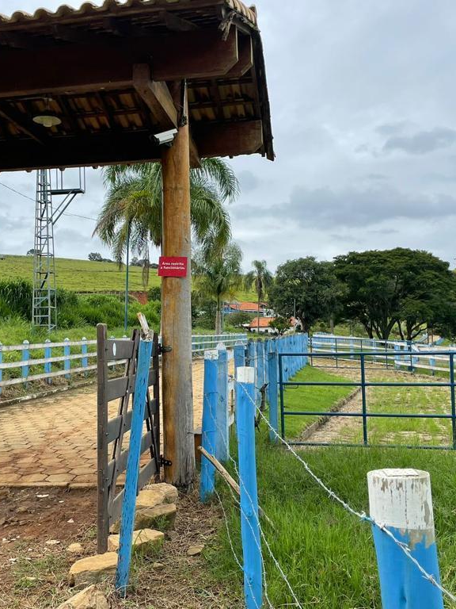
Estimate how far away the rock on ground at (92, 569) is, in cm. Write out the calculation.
Endpoints: (67, 575), (117, 563)
True size ≈ 31.2 cm
Apparent size = √((117 - 67)² + (575 - 563)²) = 51 px
Focal length ≈ 530 px
Distance from the camera = focal length · true size / apparent size = 530 · 31.2 / 51 = 324.2 cm
